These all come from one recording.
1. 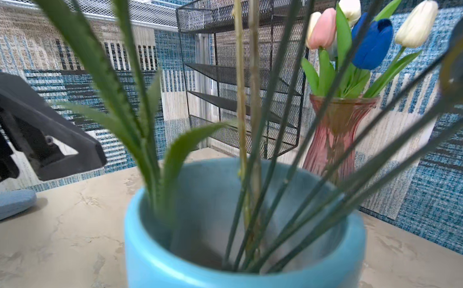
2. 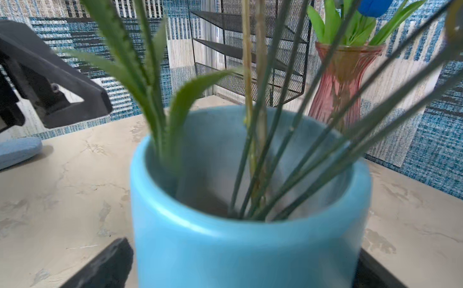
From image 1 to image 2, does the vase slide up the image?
yes
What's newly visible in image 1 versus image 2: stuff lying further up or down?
up
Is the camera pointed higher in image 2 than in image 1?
no
